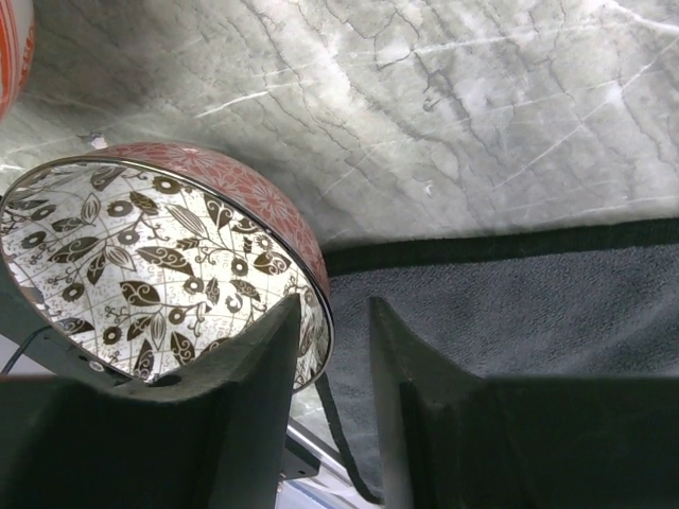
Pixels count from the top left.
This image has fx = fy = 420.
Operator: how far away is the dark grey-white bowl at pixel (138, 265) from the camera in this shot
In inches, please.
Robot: Roughly 7.3 inches.
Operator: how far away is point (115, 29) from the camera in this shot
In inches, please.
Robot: Roughly 5.6 inches.
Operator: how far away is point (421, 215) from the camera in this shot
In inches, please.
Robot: Roughly 6.7 inches.
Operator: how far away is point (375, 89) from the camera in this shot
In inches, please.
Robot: Roughly 5.6 inches.
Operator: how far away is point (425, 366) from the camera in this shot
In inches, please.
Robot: Roughly 3.3 inches.
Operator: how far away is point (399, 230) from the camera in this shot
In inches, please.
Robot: Roughly 7.0 inches.
